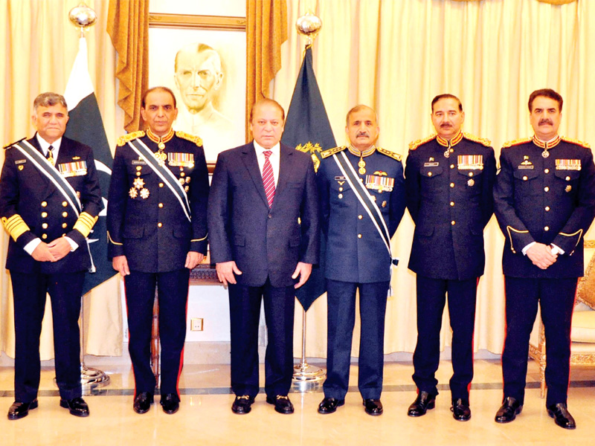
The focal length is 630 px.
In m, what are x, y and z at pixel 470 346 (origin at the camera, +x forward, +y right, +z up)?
(3.39, 0.94, -0.67)

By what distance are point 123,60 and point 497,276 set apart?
3.17m

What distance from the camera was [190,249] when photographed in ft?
11.2

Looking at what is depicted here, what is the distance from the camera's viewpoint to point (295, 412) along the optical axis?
3.48 meters

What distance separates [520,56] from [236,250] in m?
2.81

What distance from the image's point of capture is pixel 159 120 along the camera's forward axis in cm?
338

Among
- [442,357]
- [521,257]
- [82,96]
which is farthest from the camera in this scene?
[442,357]

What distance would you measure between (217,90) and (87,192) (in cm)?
161

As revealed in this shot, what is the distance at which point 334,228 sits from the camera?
11.3ft

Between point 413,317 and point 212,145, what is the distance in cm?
200

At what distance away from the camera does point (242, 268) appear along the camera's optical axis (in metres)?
3.31

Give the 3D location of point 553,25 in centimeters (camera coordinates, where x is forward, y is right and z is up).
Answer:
(474, 194, 149)

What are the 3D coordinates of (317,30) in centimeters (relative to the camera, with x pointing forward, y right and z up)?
(423, 14, 130)

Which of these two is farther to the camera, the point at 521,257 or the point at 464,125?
the point at 464,125

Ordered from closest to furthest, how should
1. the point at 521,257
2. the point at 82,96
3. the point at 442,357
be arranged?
the point at 521,257, the point at 82,96, the point at 442,357

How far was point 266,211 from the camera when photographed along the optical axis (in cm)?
330

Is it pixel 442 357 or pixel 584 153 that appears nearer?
pixel 584 153

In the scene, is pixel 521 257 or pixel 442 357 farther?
pixel 442 357

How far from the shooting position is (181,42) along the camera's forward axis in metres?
4.61

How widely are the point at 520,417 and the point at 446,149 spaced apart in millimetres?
1526

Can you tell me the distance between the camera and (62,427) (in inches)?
126

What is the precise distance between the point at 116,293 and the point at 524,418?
2.82 metres

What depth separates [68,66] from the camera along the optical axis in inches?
173
